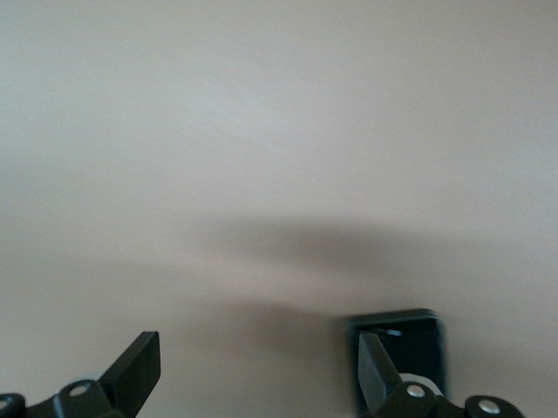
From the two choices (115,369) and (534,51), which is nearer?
(115,369)

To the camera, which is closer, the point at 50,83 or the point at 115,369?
the point at 115,369

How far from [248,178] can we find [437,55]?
163 mm

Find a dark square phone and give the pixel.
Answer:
(410,347)

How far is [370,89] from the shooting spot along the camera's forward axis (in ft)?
0.805

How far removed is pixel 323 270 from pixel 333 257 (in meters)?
0.013

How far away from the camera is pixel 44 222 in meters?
0.269

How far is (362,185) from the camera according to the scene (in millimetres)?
253

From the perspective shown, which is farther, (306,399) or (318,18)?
(306,399)

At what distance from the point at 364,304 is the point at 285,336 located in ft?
0.223

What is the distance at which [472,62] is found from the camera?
9.45 inches

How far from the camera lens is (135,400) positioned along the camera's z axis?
12.6 centimetres

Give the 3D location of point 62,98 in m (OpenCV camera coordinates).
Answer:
(-0.168, -0.088, 0.257)

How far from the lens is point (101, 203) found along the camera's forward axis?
26.5cm

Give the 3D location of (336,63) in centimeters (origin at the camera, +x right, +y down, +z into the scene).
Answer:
(4.0, -10.9, 24.4)

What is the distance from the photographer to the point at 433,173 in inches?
9.82

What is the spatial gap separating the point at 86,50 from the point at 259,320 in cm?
24.5

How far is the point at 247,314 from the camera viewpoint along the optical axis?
26.9 centimetres
